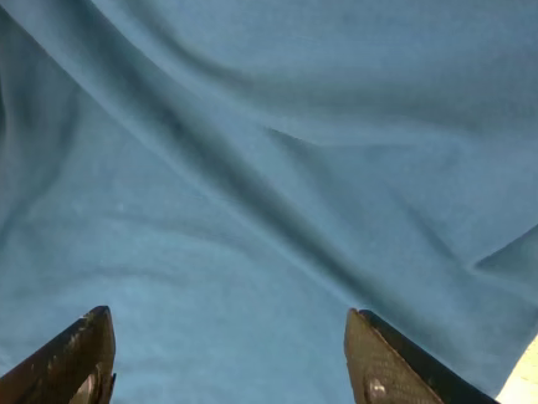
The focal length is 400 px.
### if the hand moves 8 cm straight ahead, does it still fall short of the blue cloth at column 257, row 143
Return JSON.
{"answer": true}

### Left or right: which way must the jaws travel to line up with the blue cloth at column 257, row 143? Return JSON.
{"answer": "right"}

